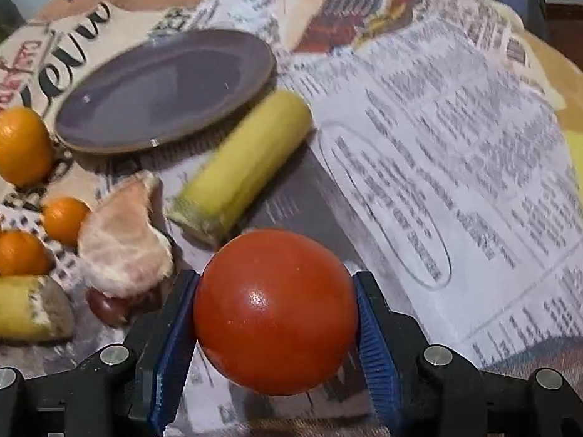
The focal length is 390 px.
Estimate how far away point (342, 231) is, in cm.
19.6
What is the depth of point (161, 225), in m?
0.23
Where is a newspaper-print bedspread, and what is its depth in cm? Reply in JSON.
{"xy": [434, 173], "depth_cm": 20.6}
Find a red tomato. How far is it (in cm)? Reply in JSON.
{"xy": [275, 305], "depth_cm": 8.9}
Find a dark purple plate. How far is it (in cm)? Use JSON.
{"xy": [174, 85], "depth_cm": 32.8}
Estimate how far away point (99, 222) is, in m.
0.19
